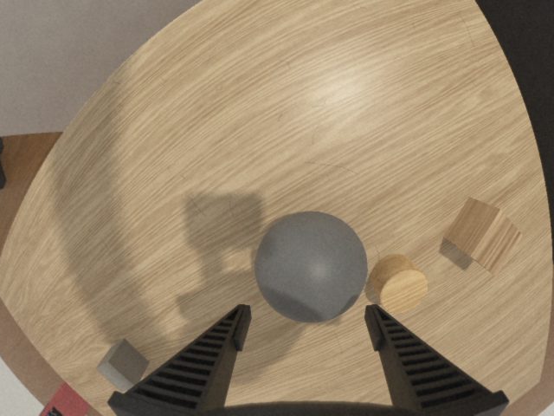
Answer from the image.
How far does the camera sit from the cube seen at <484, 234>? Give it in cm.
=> 13.2 cm
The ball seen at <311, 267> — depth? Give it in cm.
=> 11.8 cm
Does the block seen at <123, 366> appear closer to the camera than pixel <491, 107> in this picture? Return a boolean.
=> false
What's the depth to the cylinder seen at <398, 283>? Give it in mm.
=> 156 mm
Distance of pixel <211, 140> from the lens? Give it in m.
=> 0.169 m
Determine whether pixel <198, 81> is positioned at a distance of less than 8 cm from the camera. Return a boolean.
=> false
